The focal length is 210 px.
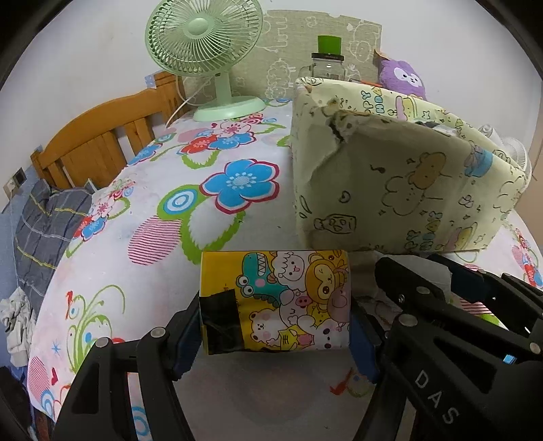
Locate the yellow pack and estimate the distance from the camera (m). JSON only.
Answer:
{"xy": [275, 302], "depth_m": 0.095}

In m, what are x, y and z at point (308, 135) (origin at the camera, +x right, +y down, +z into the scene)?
(0.015, -0.044, 0.083)

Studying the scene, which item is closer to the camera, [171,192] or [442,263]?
[442,263]

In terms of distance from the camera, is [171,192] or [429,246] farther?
[171,192]

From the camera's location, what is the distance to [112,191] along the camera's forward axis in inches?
8.92

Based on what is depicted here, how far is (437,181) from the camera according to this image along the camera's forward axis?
84mm

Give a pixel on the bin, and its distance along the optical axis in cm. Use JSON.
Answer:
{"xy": [390, 190], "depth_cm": 9.2}

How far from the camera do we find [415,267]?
4.11 inches

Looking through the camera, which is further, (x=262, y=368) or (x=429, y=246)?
(x=429, y=246)

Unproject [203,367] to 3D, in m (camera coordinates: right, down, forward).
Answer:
(-0.041, 0.075, 0.098)

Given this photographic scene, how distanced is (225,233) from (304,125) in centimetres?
10.7

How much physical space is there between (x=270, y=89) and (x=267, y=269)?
57.3cm

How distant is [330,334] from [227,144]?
11.08 inches

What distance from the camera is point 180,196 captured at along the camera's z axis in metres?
0.204

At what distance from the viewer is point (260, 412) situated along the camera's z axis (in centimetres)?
8.2

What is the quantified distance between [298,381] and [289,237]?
10.3 cm

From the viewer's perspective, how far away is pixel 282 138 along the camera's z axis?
0.943 ft

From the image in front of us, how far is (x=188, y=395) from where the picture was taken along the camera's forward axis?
0.086 m

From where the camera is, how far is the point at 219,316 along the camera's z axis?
0.295ft
